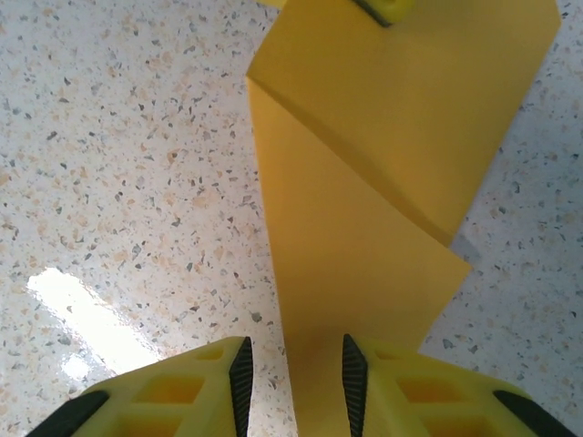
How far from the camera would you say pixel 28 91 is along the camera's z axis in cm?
13.7

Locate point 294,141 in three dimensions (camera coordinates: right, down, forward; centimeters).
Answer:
(0.1, -2.6, 11.5)

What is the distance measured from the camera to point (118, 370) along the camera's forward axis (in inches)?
5.06

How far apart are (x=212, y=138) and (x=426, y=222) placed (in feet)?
0.28

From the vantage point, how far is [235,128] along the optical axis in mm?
137

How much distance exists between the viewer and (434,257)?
0.411 feet

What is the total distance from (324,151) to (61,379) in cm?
12.4

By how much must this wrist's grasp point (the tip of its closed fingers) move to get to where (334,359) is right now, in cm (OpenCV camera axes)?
(1.3, 1.1, 2.5)

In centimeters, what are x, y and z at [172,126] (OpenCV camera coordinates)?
(-4.6, -3.7, 13.7)

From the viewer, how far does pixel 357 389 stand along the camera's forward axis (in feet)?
0.26

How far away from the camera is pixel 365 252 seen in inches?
4.64

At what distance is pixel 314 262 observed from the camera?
0.12 meters

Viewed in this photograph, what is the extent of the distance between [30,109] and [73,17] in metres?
0.04

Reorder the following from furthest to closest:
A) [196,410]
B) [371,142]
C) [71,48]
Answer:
[71,48], [371,142], [196,410]

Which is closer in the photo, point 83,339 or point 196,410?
point 196,410

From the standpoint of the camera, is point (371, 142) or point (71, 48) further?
point (71, 48)

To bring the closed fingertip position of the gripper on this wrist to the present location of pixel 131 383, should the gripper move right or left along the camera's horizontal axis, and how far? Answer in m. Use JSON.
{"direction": "left", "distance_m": 0.031}

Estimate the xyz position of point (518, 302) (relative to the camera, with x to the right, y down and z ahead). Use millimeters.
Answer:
(85, 30, 133)

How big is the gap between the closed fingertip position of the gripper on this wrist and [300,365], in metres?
0.03

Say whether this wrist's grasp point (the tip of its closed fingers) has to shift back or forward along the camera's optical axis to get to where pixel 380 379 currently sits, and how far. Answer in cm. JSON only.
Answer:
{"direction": "back", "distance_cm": 2.7}

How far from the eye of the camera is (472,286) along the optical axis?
0.436 feet

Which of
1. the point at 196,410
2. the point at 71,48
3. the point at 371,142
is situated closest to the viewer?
the point at 196,410

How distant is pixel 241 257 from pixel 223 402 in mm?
71

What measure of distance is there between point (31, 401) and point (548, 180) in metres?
0.21

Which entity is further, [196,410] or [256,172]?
[256,172]

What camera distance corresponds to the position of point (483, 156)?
0.13 m
